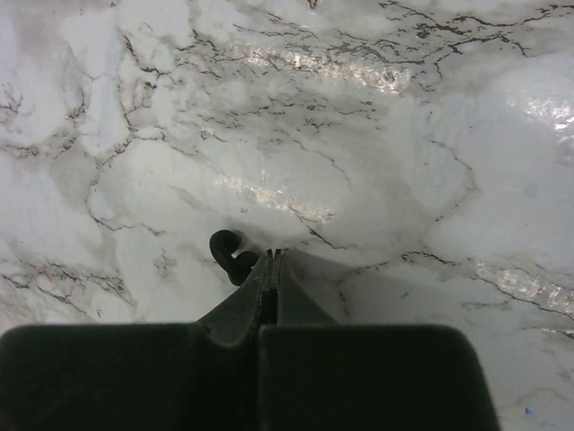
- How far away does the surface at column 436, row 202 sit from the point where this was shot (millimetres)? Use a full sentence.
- Seen from the camera, the surface at column 436, row 202 lies at a depth of 125 mm.
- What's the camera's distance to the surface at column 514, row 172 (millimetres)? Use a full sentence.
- From where the picture was taken, the surface at column 514, row 172 is about 113 mm away.
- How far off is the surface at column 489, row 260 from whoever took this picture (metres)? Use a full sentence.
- The depth of the surface at column 489, row 260 is 0.122 m.
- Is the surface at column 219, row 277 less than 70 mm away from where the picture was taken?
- nope
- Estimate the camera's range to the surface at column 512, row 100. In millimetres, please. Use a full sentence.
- The depth of the surface at column 512, row 100 is 109 mm.
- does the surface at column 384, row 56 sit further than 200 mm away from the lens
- nope
